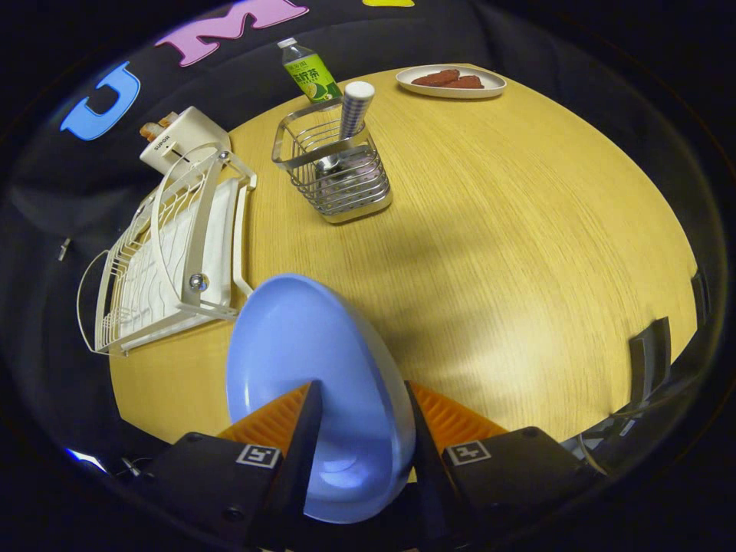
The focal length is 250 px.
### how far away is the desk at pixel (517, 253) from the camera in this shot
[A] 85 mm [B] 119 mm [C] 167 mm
C

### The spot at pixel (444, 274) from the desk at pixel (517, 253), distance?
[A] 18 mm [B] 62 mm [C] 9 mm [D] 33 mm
B

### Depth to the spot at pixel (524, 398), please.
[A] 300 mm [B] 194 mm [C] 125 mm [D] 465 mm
C

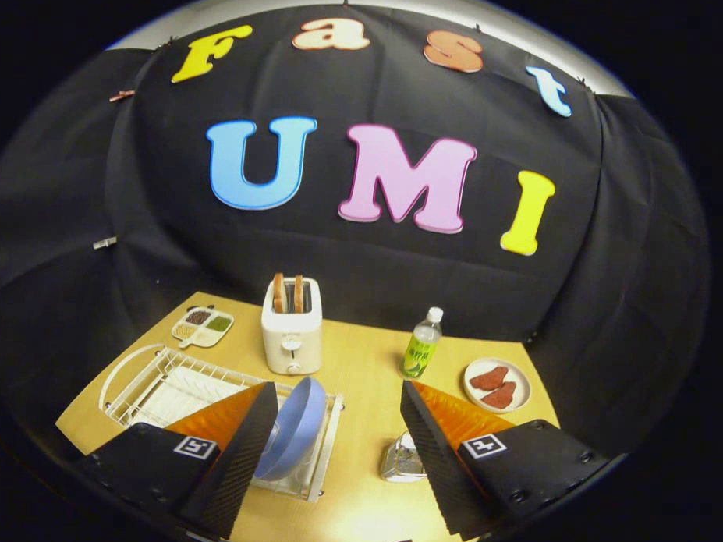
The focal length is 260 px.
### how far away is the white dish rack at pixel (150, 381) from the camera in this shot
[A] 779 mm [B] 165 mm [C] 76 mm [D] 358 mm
D

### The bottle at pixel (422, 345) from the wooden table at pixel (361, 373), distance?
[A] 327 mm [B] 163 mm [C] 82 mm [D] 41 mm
B

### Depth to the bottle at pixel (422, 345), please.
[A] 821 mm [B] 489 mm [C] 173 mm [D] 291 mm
B

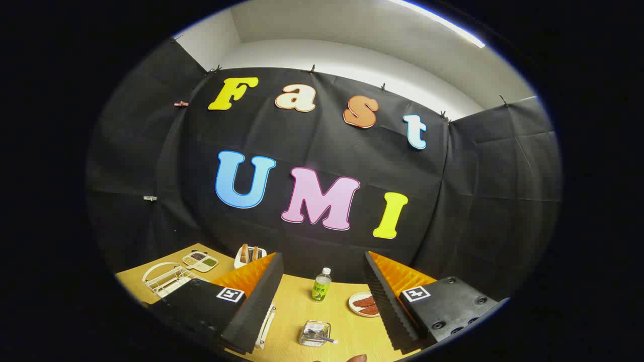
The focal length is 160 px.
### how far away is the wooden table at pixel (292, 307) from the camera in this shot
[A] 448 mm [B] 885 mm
A

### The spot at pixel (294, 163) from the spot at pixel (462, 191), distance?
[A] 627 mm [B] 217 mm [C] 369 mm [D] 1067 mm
D

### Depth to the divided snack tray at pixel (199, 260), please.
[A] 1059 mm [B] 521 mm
B

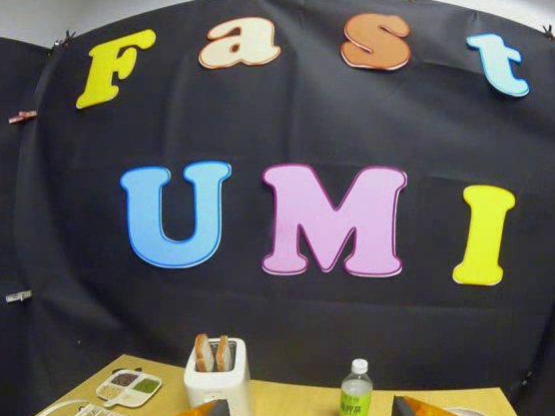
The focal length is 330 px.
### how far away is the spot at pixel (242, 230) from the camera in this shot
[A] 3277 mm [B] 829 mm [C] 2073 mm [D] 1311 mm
B

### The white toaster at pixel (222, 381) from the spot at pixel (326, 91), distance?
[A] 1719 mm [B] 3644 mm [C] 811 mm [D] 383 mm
C

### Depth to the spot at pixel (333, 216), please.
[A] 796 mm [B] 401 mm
A

